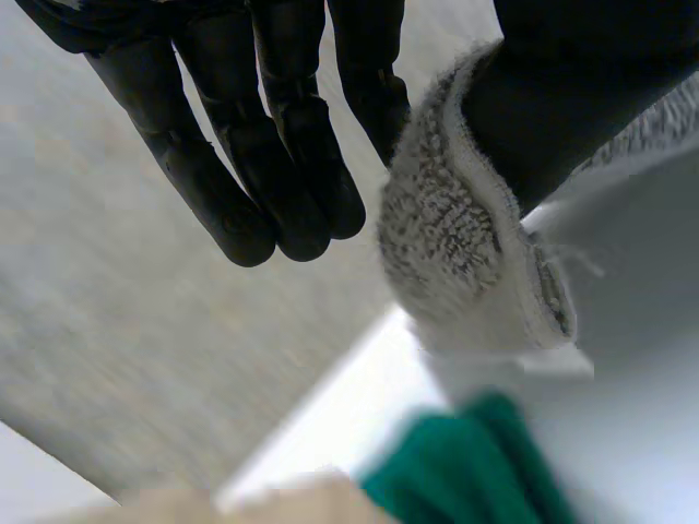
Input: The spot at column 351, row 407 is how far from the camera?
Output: Depth: 549 millimeters.
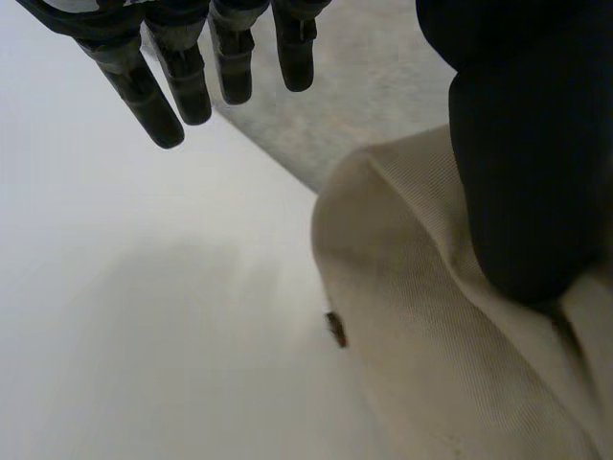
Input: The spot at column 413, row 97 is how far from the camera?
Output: Depth: 483 millimeters.
